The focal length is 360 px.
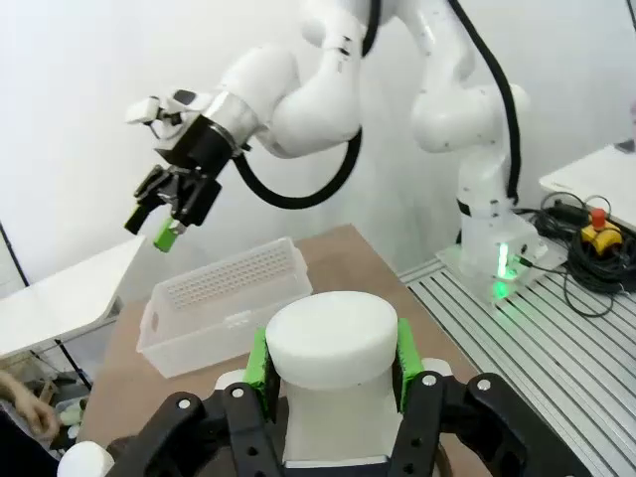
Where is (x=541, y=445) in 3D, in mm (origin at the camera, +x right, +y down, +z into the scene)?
(59, 53, 71)

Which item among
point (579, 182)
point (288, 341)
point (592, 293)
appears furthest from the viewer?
point (579, 182)

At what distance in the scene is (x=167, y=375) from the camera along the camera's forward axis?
0.51 meters

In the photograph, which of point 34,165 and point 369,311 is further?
point 34,165

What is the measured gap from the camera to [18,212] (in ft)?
3.80

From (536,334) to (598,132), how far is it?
158.5 centimetres

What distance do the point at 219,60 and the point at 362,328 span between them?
126.9 centimetres

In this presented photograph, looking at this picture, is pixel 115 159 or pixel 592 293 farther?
pixel 115 159

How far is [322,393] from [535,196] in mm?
1843

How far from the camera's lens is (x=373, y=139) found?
1.39 meters

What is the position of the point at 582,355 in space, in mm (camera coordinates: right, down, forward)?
(484, 204, 505)

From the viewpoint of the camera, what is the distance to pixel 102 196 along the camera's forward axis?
1.21 meters

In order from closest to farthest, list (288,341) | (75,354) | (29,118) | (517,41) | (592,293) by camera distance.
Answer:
(288,341) < (592,293) < (29,118) < (517,41) < (75,354)

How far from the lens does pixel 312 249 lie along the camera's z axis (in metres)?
0.76

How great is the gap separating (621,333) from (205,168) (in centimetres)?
78.0

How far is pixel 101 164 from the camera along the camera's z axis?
1.16 m

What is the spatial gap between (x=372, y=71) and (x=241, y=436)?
1.40m

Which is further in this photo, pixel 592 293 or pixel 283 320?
pixel 592 293

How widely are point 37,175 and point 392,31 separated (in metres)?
1.52

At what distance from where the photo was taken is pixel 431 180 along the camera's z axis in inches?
59.68

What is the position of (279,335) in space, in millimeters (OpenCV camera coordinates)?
(-14, 36, 136)

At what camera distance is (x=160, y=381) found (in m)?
0.52

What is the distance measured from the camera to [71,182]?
3.813 ft
